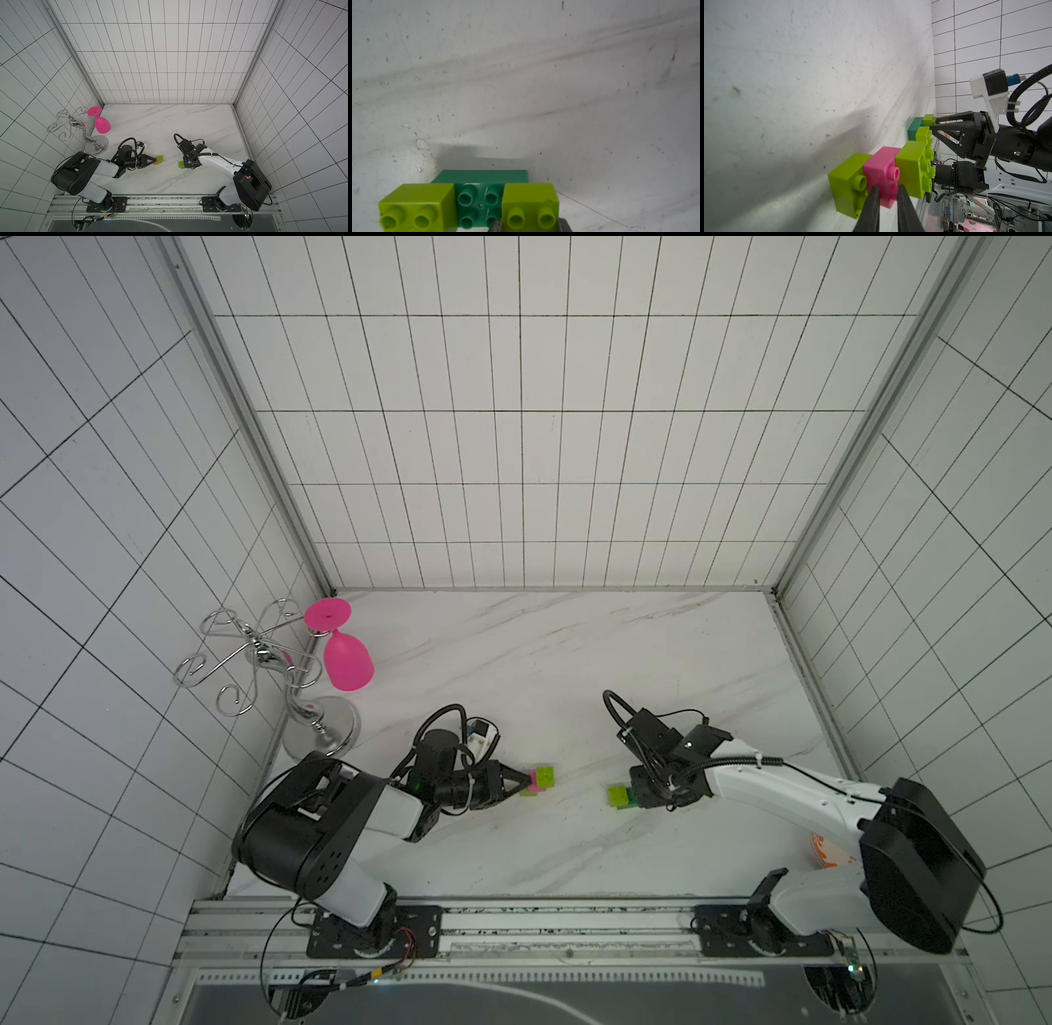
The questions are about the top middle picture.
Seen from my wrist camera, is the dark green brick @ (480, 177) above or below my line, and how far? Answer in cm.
up by 1.8 centimeters
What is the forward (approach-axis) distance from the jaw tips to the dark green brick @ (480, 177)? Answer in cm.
2.1 centimeters
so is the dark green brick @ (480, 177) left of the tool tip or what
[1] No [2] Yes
2
